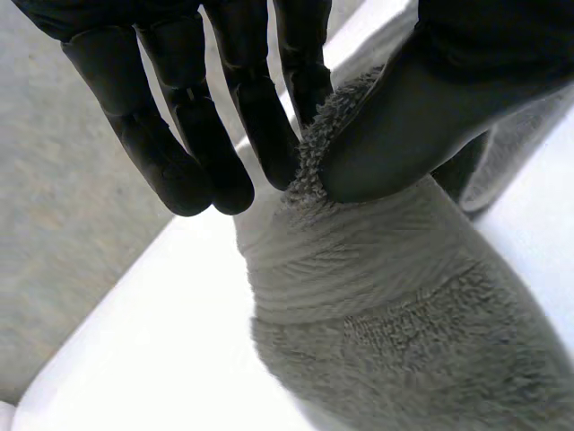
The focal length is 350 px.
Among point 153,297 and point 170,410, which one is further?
point 153,297

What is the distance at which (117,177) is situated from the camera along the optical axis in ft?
1.952

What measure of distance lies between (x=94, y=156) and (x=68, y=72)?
0.433 ft

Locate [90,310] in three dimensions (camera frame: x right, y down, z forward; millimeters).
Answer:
(-336, 156, 593)

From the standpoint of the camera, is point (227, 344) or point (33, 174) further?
point (33, 174)

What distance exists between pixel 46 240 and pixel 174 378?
399 millimetres

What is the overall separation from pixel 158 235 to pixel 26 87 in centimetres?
29.7

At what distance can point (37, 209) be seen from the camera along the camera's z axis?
0.541m

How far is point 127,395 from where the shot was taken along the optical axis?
325mm

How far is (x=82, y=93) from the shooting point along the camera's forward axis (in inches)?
21.82

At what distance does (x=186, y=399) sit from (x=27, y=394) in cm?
44.3

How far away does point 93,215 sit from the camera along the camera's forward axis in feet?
1.910

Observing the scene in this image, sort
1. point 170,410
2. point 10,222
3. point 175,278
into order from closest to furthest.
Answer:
1. point 170,410
2. point 175,278
3. point 10,222

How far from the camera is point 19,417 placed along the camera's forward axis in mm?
494

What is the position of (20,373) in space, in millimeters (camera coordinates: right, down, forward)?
(-425, 247, 554)

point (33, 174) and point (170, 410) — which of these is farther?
point (33, 174)

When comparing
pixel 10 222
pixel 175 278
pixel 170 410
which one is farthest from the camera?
pixel 10 222

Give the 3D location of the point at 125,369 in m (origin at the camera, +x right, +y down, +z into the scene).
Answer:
(-0.171, 0.158, 0.366)

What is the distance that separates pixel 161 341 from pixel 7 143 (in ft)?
1.324

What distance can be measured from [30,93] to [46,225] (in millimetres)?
200

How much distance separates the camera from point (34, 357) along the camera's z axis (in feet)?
1.842

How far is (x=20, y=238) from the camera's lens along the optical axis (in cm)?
53.4

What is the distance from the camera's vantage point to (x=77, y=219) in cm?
57.1
